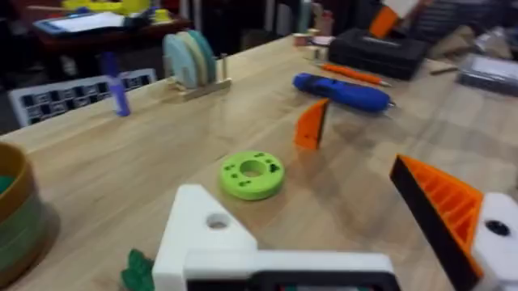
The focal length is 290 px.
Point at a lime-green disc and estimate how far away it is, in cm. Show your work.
Location: (252, 169)
Edges: (219, 175), (283, 175)
Apparent size = 283 − 219 = 64 px
True size ≈ 8.7 cm
Depth = focal length × true size ÷ apparent size = 290 × 8.7 ÷ 64 = 39.4 cm
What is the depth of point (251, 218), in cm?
36.5
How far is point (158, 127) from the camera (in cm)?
53.0
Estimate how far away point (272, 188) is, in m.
0.39
